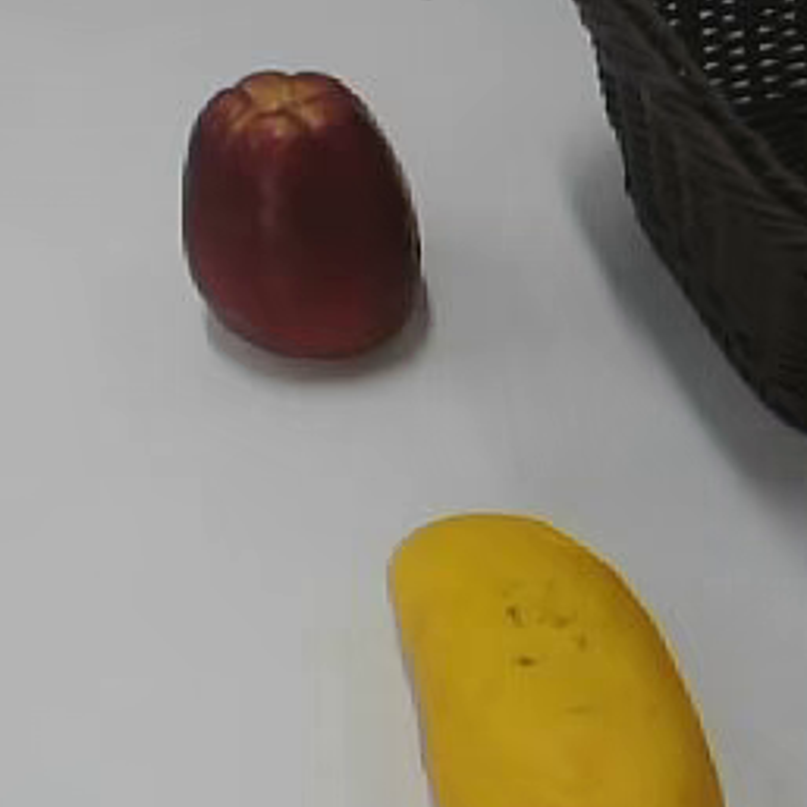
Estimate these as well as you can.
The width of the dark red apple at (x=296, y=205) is 70 millimeters.
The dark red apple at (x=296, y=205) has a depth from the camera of 445 millimeters.
